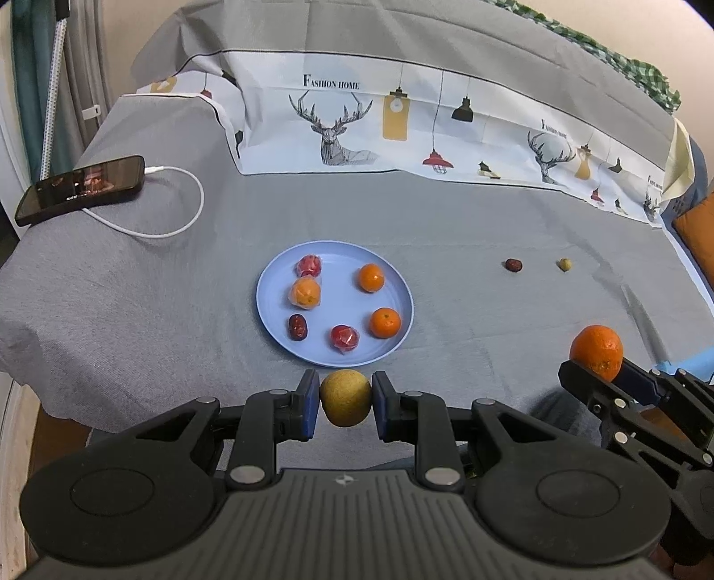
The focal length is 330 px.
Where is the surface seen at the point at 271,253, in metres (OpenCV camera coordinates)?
(-0.112, -0.065, 0.473)

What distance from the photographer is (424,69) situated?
24.27 inches

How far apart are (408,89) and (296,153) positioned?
308mm

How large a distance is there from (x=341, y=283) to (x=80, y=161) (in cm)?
43.3

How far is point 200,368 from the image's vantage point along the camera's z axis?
0.960ft

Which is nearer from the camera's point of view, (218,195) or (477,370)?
(477,370)

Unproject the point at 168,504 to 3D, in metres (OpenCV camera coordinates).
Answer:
(-0.033, 0.038, 0.046)

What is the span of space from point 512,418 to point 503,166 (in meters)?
0.860

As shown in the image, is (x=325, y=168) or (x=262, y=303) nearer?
(x=262, y=303)

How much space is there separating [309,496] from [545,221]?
0.800m

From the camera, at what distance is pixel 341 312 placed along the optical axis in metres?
0.429

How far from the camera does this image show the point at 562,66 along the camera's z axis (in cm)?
58.9

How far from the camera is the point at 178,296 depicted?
0.318 meters

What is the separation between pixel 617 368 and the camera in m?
0.142

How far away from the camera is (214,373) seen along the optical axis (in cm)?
30.6

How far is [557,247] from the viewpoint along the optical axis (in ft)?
2.006

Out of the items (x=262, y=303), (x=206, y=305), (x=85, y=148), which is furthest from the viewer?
(x=85, y=148)

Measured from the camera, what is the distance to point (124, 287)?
25.3 centimetres

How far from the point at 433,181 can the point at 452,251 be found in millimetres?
221

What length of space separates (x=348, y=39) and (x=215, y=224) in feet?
1.684

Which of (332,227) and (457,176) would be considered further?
(457,176)

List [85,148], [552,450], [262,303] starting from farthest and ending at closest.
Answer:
[85,148]
[262,303]
[552,450]

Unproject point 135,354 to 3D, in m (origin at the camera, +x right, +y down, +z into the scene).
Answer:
(-0.180, 0.048, 0.238)
